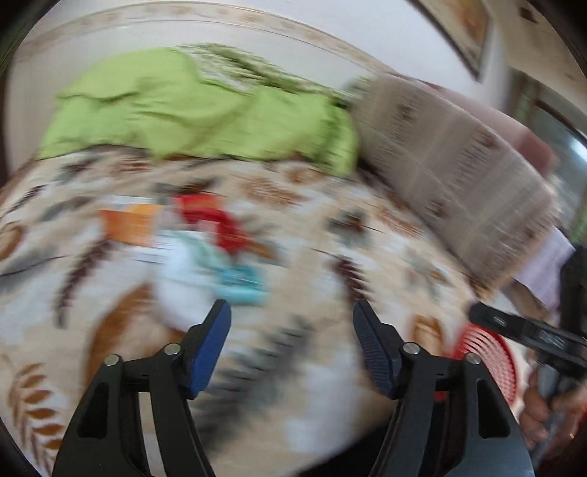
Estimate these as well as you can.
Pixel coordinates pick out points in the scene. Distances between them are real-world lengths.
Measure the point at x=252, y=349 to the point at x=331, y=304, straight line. Approximately 0.124 metres
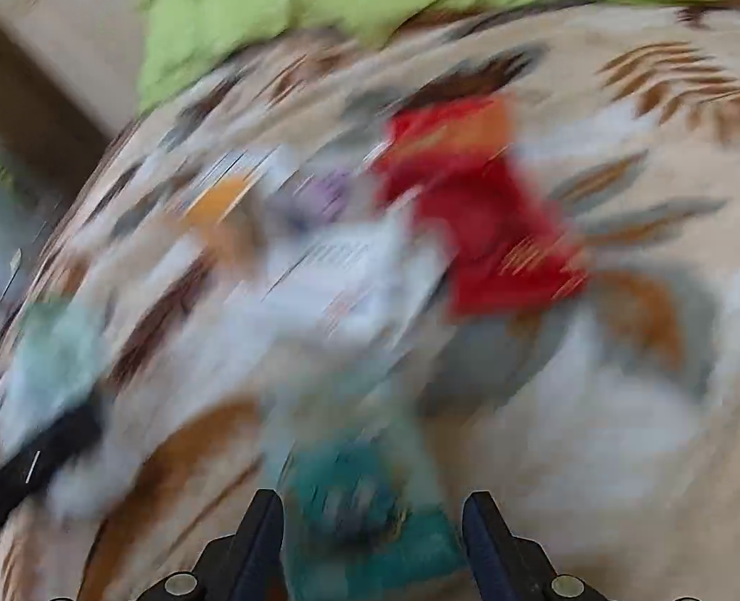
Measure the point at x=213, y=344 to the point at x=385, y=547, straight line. Approximately 0.151 metres
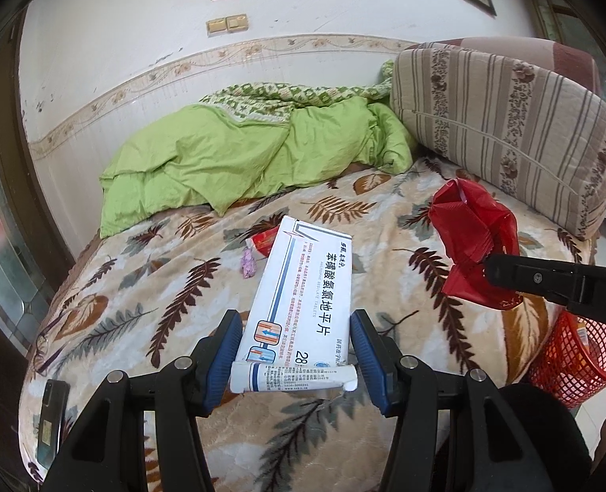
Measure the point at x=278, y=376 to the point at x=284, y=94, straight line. Approximately 0.927 metres
